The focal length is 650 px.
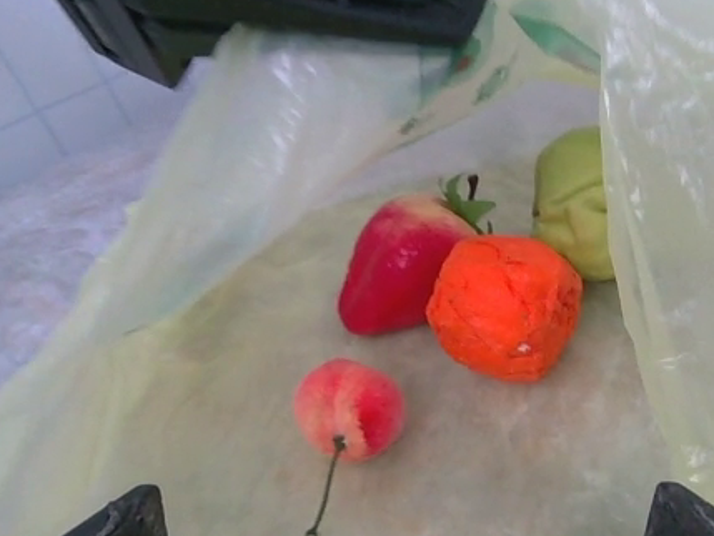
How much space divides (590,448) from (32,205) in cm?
45.6

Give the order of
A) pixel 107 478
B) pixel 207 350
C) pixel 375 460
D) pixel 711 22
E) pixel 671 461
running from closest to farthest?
pixel 711 22
pixel 671 461
pixel 375 460
pixel 107 478
pixel 207 350

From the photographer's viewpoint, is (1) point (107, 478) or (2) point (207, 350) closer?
(1) point (107, 478)

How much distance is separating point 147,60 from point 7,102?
0.486m

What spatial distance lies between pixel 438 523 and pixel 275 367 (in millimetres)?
116

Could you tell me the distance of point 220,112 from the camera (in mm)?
148

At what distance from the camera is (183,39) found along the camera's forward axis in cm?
16.1

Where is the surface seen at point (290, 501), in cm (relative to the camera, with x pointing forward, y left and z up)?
(25.5, 2.6, -9.2)

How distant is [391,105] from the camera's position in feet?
0.529

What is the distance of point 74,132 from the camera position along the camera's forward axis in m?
0.623

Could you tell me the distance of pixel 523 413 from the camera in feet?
0.839

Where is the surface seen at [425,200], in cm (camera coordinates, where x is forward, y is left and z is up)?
(30.3, -3.2, 3.1)

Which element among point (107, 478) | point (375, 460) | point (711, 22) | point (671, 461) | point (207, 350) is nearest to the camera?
point (711, 22)

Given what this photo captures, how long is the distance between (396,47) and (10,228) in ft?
1.419

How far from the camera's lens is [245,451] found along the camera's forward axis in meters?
0.280

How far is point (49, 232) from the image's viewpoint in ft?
1.566

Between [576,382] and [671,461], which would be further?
[576,382]

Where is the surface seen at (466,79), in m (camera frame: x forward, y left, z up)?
(0.169, -0.029, 0.049)

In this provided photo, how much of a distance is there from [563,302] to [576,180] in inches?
2.26

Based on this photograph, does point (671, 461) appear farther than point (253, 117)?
Yes

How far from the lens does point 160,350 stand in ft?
1.134

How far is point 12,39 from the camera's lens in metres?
0.566

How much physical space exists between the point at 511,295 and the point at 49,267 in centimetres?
32.8
